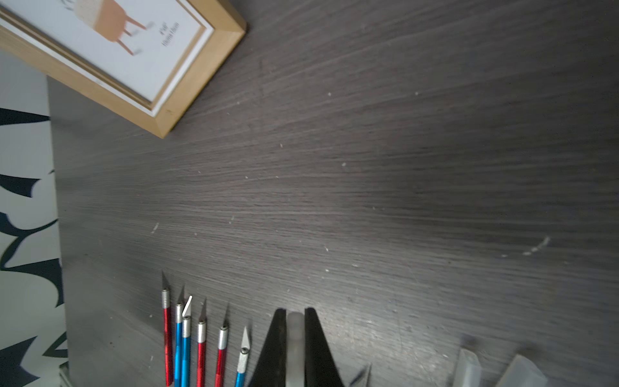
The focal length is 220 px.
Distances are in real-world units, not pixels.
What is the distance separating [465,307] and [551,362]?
3.6 cm

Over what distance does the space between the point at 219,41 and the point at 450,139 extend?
185 millimetres

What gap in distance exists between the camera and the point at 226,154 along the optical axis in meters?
0.209

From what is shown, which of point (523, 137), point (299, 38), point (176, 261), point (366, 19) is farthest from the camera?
point (176, 261)

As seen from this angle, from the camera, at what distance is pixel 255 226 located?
0.195 m

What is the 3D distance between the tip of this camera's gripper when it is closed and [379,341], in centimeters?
8.1

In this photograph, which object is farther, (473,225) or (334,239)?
(334,239)

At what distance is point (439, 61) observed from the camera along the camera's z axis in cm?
11.8

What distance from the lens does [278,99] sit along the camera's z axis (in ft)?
0.570

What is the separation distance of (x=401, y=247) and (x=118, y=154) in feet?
1.322

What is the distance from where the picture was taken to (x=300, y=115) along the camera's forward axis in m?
0.164

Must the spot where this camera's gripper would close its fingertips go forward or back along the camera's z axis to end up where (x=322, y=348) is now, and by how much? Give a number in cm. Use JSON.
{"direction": "back", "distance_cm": 2.9}

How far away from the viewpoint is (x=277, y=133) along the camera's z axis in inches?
6.94

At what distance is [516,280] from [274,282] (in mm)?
156

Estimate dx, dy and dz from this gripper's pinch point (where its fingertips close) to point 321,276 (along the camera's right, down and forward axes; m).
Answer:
(0.017, 0.007, 0.068)

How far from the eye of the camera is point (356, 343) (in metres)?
0.151

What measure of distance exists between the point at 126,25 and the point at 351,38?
0.170 metres

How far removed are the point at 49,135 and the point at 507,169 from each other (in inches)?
31.74

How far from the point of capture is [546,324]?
102 millimetres

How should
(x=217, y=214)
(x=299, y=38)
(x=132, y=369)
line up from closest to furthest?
(x=299, y=38) < (x=217, y=214) < (x=132, y=369)

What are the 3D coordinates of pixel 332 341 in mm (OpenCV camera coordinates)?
(11, 46, 74)

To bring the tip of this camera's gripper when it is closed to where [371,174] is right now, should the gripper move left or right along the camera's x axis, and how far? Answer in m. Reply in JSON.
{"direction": "right", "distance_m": 0.046}

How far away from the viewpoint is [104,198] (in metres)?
0.370

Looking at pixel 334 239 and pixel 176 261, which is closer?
pixel 334 239

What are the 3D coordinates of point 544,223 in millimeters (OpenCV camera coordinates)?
(115, 12, 101)

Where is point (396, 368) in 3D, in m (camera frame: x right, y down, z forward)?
(0.063, 0.103, 0.138)
